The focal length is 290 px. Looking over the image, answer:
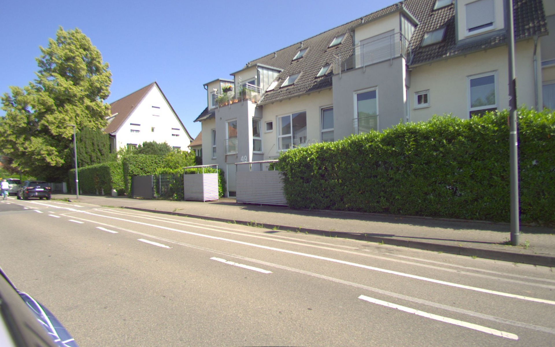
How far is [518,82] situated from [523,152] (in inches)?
85.6

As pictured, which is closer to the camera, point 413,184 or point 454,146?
point 454,146

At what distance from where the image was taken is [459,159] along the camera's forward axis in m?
7.84

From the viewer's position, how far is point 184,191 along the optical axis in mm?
17387

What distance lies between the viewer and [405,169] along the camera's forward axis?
28.7 ft

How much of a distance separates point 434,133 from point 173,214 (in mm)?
10704

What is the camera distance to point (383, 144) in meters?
9.13

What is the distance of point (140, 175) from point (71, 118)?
16.0m

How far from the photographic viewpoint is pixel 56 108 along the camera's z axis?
32347mm

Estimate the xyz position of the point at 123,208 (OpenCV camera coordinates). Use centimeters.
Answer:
(-910, 210, 1757)

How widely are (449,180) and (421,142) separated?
68.7 inches

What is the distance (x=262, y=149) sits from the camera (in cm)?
1979

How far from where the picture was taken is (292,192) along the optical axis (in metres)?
11.5

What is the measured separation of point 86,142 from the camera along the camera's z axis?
30.8 meters

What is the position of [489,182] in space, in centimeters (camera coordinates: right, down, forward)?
(564, 26, 752)

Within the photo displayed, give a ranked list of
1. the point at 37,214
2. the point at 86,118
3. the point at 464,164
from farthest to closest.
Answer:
the point at 86,118
the point at 37,214
the point at 464,164

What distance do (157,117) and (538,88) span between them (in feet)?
140

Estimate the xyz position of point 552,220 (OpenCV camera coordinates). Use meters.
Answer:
(6.66, 1.11, 6.87)

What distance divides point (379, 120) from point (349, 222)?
19.7ft

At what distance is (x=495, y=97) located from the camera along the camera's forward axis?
11583mm

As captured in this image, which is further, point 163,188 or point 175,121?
point 175,121

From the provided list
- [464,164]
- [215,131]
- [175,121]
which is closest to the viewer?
[464,164]

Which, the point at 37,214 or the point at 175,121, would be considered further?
the point at 175,121
